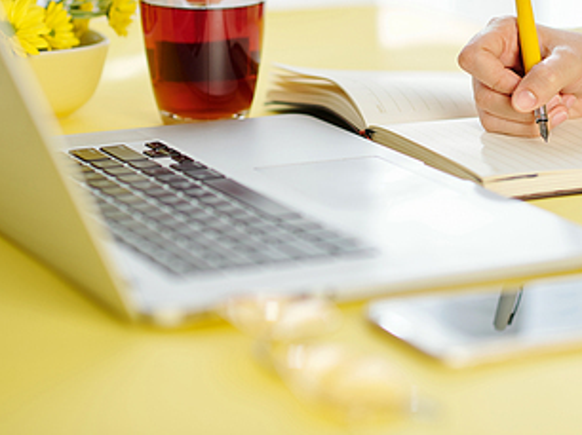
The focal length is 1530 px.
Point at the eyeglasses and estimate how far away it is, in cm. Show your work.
Pixel: (324, 359)
Opposite edges: (231, 301), (426, 416)
Size in pixels = √((426 - 231)² + (416 - 301)²) = 226 px
Actual size ≈ 8.3 cm
Distance from the camera = focal length · actual size / size in pixels = 1530 · 8.3 / 226 = 56.2 cm
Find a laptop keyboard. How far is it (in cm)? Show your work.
Pixel: (198, 213)
Opposite edges: (77, 175), (369, 251)
Size in pixels = √((369 - 77)² + (251 - 175)²) = 302 px
Actual size ≈ 13.4 cm
Distance from the camera = focal length · actual size / size in pixels = 1530 · 13.4 / 302 = 67.9 cm
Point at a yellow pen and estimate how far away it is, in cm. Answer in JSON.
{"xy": [523, 4], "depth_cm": 91.5}
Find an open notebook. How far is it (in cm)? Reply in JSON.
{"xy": [465, 141], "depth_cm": 84.6}
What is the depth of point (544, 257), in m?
0.650
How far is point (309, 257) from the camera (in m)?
0.639
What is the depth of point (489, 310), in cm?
60.0
